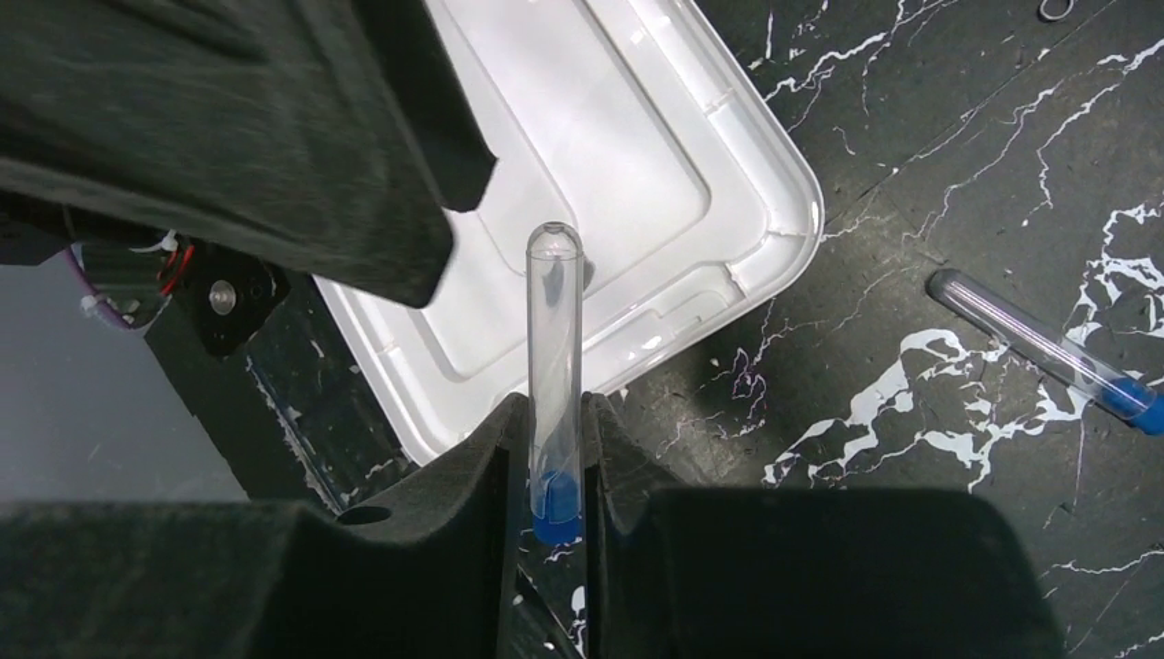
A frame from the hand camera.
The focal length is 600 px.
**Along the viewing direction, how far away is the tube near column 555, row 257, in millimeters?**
128mm

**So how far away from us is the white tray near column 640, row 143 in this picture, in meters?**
0.255m

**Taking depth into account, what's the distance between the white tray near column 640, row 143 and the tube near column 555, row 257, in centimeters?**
14.6cm

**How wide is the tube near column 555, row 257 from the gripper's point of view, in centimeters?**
1.2cm

